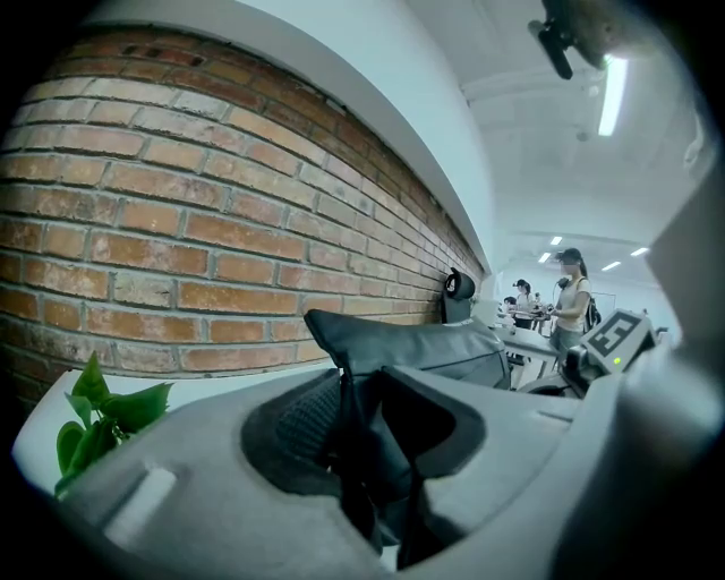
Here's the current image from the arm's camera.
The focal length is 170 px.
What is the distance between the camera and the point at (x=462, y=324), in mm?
It's about 212 mm away.
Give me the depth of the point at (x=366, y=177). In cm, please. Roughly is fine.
Somewhere near 45 cm.
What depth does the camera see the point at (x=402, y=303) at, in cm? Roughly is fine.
Depth: 67 cm.
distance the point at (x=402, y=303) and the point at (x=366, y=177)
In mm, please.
Approximately 465 mm.
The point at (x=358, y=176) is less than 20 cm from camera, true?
nope
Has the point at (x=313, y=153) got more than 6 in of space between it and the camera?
yep
